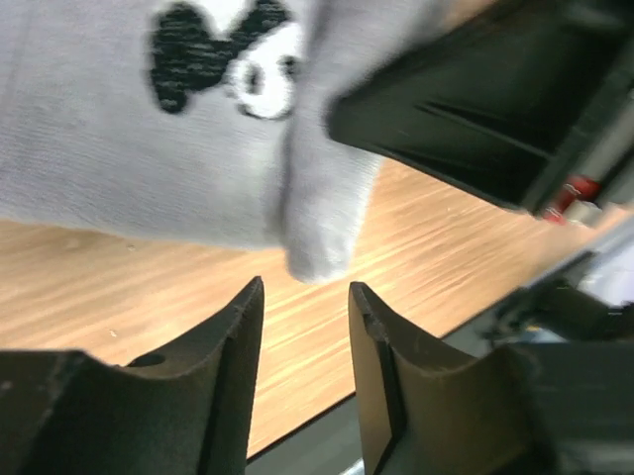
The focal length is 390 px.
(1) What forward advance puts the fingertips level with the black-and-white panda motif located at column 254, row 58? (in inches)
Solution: 2.1 inches.
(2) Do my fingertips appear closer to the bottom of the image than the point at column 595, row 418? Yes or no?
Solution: No.
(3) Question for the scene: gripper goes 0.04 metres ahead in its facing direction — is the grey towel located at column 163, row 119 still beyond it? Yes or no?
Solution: No.
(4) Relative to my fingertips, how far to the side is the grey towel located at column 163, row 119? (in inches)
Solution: Left: 1.8 inches.
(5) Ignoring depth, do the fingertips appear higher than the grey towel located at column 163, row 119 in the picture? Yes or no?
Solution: No.
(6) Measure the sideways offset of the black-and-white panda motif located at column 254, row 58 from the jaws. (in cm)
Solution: Left: 1.8 centimetres.
